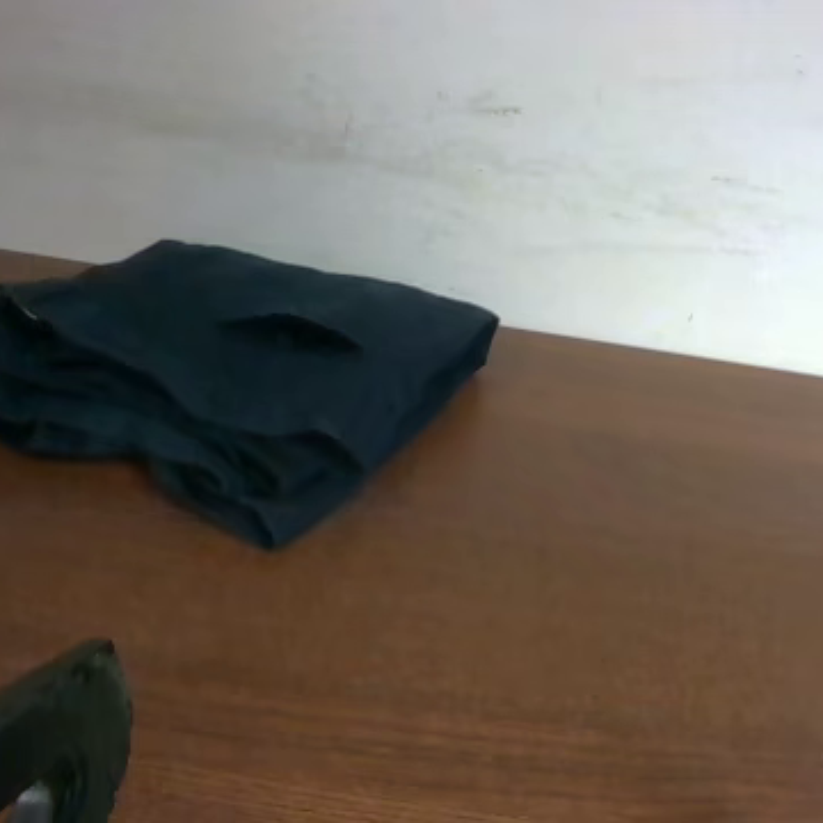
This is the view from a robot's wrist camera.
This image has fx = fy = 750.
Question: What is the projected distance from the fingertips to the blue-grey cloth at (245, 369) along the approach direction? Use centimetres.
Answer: Roughly 32.5 centimetres

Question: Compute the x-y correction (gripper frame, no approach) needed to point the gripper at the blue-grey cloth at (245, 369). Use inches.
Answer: Left: 5.7 inches, down: 3.7 inches

